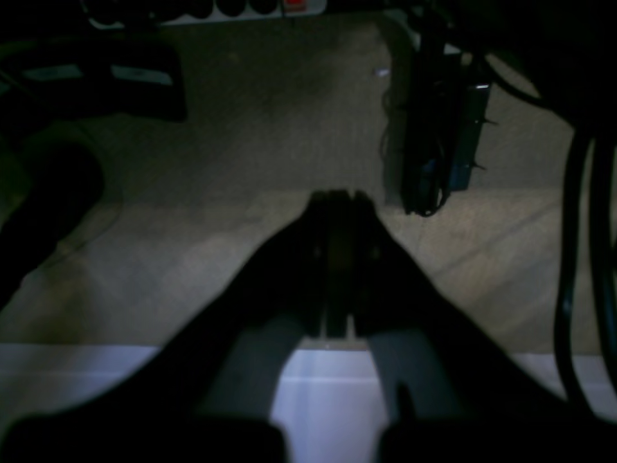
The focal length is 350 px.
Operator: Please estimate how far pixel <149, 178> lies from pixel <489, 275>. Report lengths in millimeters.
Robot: 726
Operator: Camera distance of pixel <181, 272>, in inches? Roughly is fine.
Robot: 32
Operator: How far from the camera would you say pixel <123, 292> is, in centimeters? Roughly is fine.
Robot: 88
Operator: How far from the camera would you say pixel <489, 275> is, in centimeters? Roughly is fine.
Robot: 74
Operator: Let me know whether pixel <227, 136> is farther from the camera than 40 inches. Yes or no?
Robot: No.
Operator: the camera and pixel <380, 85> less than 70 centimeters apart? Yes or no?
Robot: Yes.
